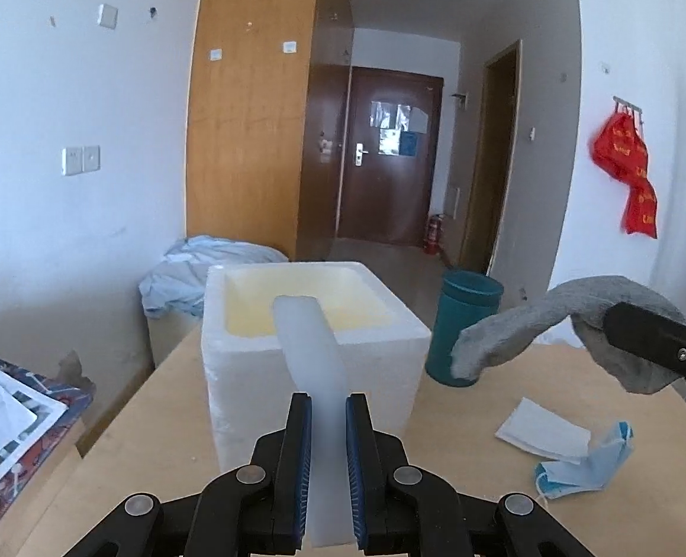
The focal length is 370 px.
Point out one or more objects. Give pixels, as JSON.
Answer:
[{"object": "wooden table", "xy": [472, 491]}]

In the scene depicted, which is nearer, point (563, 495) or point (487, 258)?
point (563, 495)

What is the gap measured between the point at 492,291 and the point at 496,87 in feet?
9.19

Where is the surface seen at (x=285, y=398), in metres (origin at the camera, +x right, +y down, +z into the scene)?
(-0.042, 0.089, 0.256)

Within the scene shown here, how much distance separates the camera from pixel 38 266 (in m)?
0.78

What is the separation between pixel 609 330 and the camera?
4.78 inches

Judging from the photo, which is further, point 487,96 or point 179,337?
point 487,96

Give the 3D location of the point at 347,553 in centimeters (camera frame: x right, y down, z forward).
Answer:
(0.6, 22.3, 23.6)

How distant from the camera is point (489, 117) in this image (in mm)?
2626

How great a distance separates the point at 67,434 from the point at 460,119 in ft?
12.99

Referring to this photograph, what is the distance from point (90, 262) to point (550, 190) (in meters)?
2.08

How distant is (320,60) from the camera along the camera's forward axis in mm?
1720

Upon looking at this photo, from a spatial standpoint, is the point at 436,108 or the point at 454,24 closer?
the point at 454,24

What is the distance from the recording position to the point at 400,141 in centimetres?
385.2

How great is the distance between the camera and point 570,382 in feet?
1.65

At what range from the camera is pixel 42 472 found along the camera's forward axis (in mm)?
241

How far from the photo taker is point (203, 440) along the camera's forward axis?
1.117 ft
